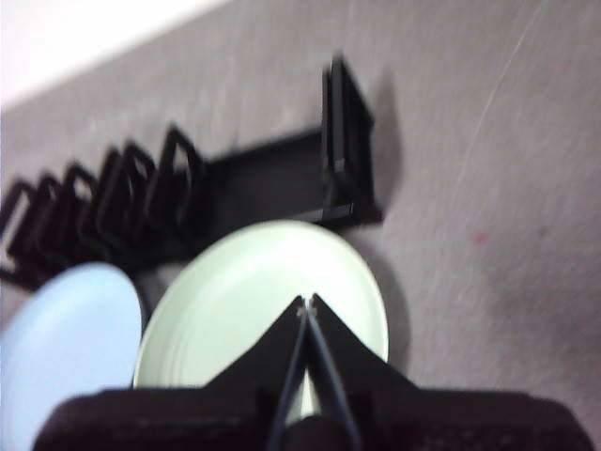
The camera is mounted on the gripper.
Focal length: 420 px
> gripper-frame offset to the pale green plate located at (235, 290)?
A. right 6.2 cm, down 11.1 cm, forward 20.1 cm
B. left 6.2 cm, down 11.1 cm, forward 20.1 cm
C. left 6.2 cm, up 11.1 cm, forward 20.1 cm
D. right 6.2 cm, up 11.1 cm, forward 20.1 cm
B. left 6.2 cm, down 11.1 cm, forward 20.1 cm
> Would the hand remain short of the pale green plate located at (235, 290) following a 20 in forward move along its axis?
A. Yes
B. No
B. No
